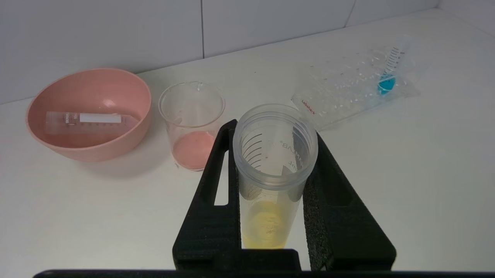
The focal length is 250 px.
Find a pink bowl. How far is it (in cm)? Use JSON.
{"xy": [107, 91], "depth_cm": 38.6}
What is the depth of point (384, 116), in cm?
47.0
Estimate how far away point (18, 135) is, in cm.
38.0
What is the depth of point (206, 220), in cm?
7.3
